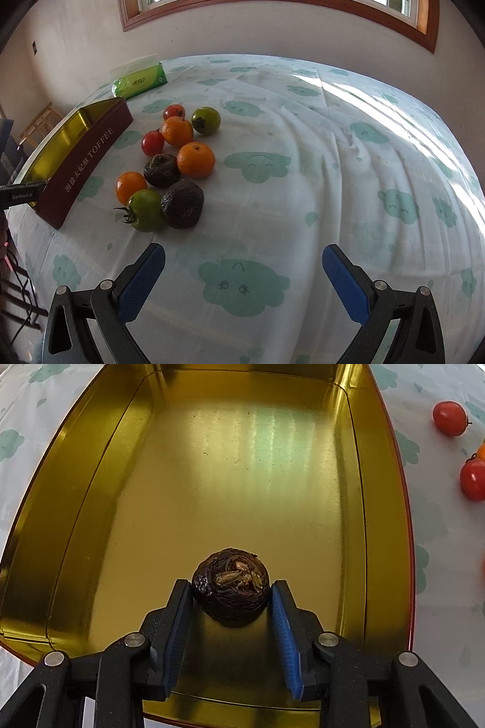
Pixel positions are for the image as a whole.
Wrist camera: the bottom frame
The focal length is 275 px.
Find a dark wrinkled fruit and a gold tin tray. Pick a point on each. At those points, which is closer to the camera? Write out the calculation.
Dark wrinkled fruit: at (232, 592), depth ≈ 10.9 cm
Gold tin tray: at (99, 465), depth ≈ 17.3 cm
Depths: 10.9 < 17.3
Closer: dark wrinkled fruit
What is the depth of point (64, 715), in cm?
4.7
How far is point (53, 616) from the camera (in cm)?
12.8
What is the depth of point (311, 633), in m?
0.082
